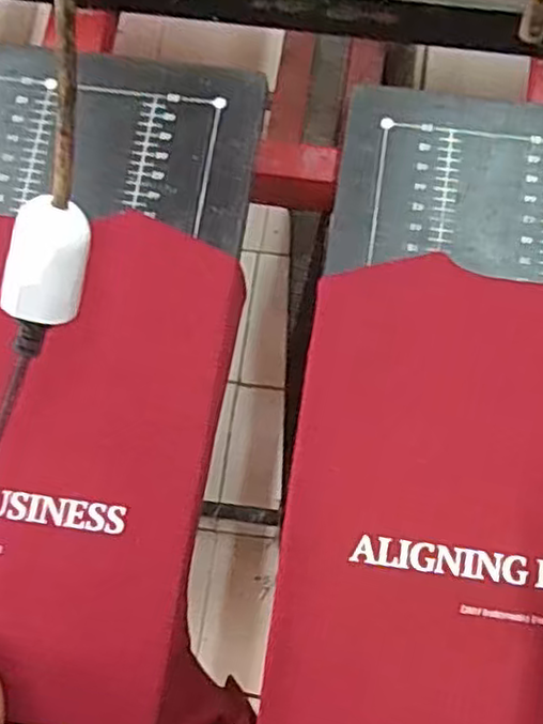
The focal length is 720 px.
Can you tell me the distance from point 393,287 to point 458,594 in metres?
0.27

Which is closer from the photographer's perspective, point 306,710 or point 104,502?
point 306,710

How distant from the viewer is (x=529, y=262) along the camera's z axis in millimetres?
634

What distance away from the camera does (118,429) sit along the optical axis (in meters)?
0.63

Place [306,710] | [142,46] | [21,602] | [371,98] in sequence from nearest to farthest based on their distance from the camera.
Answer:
1. [306,710]
2. [21,602]
3. [371,98]
4. [142,46]

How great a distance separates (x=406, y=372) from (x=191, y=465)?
0.651ft

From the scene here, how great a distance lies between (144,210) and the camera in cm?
68.8

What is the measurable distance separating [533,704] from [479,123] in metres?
0.52

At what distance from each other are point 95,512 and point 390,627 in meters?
0.26

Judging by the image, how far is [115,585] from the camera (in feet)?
1.91

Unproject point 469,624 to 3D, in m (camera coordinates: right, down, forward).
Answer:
(0.159, 0.210, 0.539)

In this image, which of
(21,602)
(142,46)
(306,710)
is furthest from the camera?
(142,46)

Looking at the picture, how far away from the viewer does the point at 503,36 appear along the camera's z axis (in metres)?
0.73

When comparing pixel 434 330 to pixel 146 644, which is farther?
pixel 434 330

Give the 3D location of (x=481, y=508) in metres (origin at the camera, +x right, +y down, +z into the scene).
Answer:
(0.174, 0.122, 0.568)

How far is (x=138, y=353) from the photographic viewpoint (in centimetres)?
64.4

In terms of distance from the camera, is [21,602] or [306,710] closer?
[306,710]

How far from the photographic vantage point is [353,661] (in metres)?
0.55

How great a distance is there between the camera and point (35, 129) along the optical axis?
2.387 ft

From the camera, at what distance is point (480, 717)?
52.1cm

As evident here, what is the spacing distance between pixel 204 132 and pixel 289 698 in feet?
1.68

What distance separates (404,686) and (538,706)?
106 millimetres

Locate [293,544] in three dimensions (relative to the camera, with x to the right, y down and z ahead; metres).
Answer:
(0.018, 0.150, 0.570)
